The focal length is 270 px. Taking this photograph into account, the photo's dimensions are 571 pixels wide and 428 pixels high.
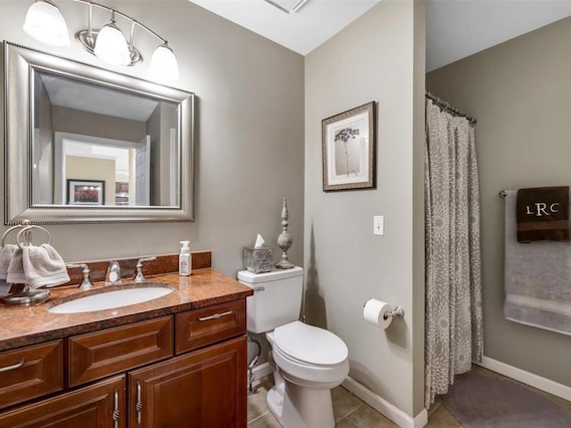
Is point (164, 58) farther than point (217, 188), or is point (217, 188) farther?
point (217, 188)

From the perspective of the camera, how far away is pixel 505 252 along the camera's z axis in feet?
6.35

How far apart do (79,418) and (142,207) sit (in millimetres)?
929

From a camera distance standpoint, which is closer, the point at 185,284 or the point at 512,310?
the point at 185,284

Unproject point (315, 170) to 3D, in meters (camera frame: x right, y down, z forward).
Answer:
(0.23, -0.34, 2.11)

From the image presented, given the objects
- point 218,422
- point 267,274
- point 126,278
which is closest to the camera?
point 218,422

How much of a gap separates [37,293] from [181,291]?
52cm

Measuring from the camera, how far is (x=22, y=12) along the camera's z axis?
127cm

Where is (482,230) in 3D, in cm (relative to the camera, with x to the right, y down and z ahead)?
(159, 13, 211)

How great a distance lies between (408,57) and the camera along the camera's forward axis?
57.2 inches

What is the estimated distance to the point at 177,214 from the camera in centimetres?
161

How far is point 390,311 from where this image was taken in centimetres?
152

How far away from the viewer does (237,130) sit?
6.08 feet

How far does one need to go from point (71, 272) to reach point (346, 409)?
1.70 metres

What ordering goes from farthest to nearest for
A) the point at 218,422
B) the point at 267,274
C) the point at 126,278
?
the point at 267,274 → the point at 126,278 → the point at 218,422

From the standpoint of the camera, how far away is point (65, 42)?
1250 millimetres

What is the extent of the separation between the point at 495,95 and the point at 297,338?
90.5 inches

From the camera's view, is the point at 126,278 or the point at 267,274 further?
the point at 267,274

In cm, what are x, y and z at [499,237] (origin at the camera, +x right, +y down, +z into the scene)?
(166, 18, 202)

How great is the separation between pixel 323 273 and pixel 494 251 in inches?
53.4

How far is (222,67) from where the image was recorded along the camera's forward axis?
1796 mm

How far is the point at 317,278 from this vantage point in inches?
83.5

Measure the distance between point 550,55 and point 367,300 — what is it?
82.2 inches
